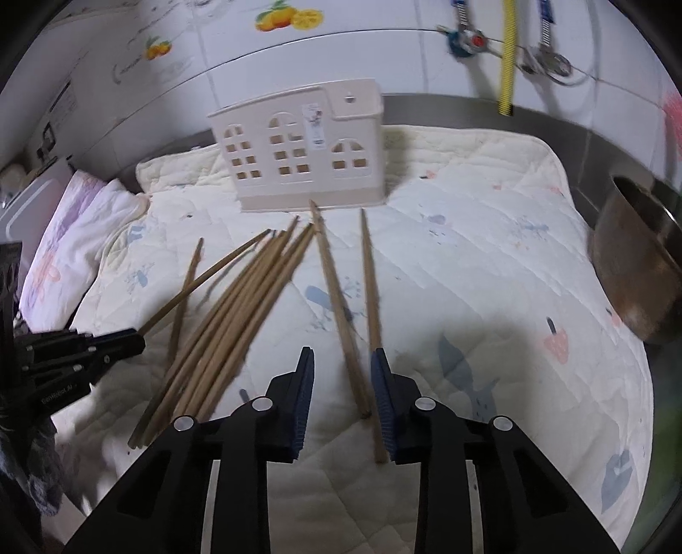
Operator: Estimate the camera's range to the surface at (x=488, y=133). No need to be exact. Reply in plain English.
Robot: Roughly 29 centimeters from the viewpoint.
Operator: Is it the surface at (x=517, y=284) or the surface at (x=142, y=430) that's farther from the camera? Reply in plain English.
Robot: I'd go with the surface at (x=517, y=284).
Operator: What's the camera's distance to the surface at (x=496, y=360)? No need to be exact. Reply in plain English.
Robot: Its depth is about 15 centimeters.
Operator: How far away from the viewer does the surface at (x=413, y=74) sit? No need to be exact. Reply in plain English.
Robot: 27 centimeters, roughly.
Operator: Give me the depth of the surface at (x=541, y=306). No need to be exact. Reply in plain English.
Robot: I'd estimate 16 centimeters.
